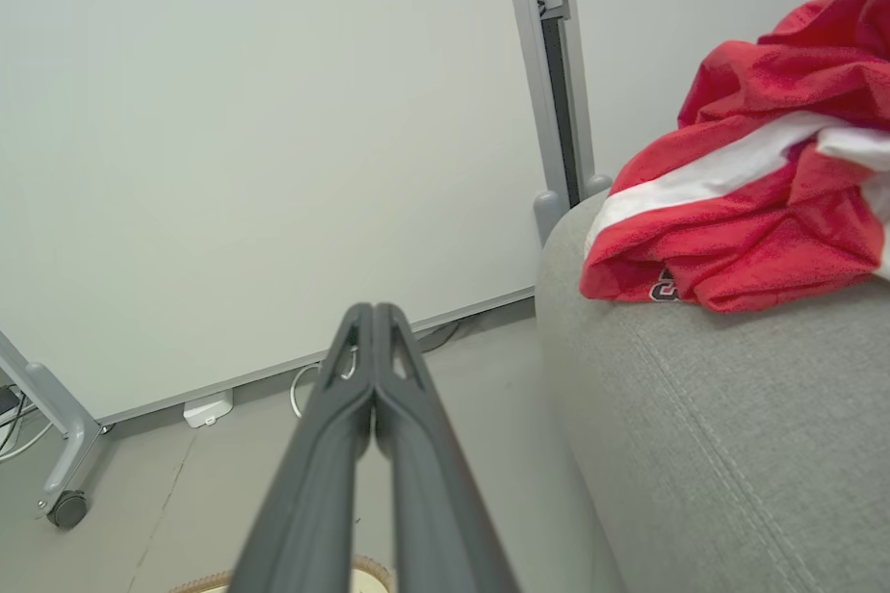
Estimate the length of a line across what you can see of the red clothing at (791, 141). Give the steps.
Physical size ≈ 14.8 cm
Endpoints: (788, 300), (794, 12)
Size in pixels = √((794 - 788)² + (300 - 12)²) = 288 px
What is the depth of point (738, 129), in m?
0.262
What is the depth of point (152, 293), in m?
0.800
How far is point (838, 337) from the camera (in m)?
0.222
